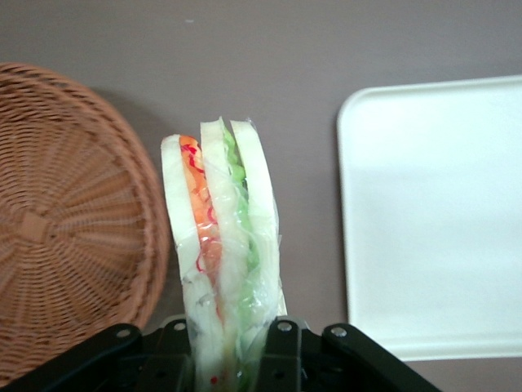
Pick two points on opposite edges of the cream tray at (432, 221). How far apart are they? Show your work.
Actual size ≈ 27.1 cm
Edge pixels: (428, 83), (439, 358)
Size in the image = √((439 − 428)² + (358 − 83)²) = 275 px
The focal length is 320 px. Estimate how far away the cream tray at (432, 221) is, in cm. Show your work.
Depth = focal length × actual size ÷ size in the image = 320 × 27.1 ÷ 275 = 31.5 cm
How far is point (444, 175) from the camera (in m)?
0.306
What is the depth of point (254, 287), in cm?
10.9
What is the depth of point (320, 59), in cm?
30.8
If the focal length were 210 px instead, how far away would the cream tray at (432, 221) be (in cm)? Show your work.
Depth = focal length × actual size ÷ size in the image = 210 × 27.1 ÷ 275 = 20.7 cm
